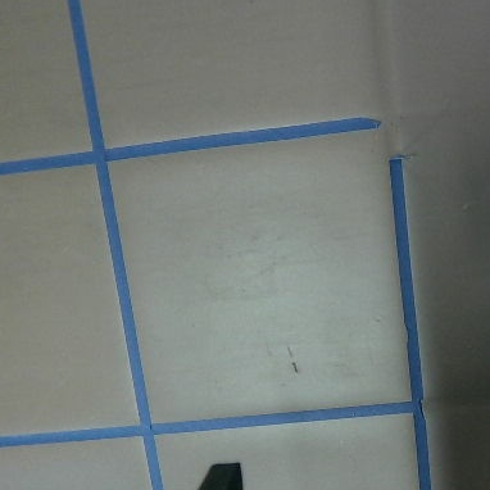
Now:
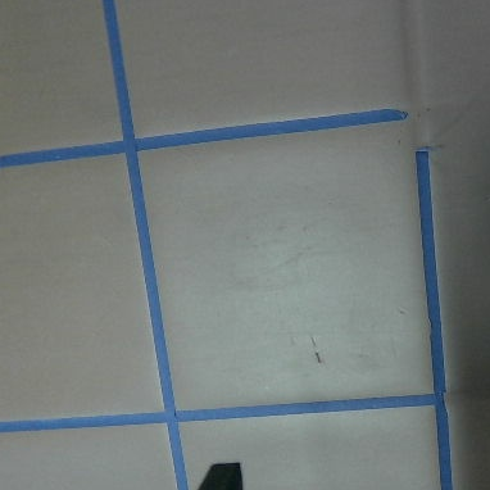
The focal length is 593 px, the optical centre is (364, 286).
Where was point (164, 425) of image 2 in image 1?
[140, 438]
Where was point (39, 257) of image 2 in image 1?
[8, 270]
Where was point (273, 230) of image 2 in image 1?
[248, 240]
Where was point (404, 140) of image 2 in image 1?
[377, 148]
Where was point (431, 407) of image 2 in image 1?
[409, 414]
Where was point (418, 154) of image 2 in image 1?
[392, 162]
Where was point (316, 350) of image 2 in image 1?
[293, 360]
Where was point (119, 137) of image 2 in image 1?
[89, 148]
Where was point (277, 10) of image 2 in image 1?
[248, 19]
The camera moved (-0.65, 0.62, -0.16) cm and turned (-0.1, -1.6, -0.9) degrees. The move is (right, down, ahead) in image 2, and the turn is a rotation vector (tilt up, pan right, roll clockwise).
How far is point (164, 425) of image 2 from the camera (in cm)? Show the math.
Same point in image 1: (140, 438)
Lens distortion: small
Corrected for the turn = (140, 438) rotated by (0.1, 1.6, 0.9) degrees = (157, 432)
Shift in x = 157 - 164 = -7 px, too small to triangulate
Depth by eye ~ 53.4 cm
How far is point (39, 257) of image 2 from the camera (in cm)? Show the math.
Same point in image 1: (8, 270)
Lens distortion: small
Corrected for the turn = (8, 270) rotated by (0.1, 1.6, 0.9) degrees = (30, 264)
Shift in x = 30 - 39 = -9 px, too small to triangulate
Depth by eye ~ 51.8 cm
